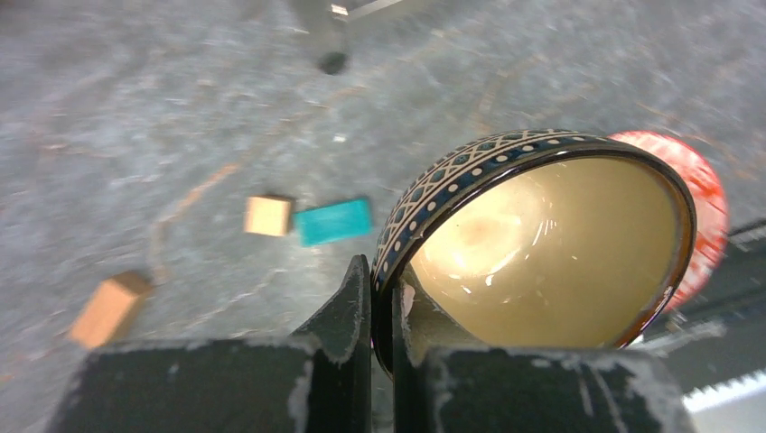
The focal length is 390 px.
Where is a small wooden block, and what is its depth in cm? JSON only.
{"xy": [102, 325], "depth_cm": 27.2}
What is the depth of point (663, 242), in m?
0.136
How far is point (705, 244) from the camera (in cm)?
25.3
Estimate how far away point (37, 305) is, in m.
0.293
